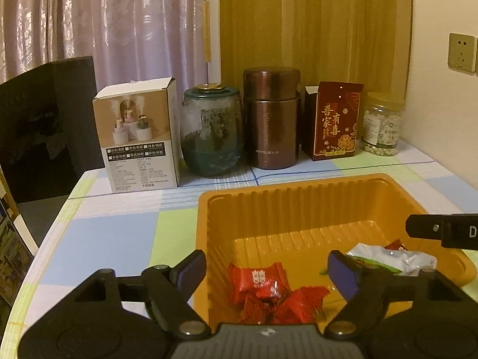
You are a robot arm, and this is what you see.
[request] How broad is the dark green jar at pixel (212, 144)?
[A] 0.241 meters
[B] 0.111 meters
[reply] [B] 0.111 meters
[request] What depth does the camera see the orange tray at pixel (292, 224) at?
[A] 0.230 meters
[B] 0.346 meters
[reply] [B] 0.346 meters
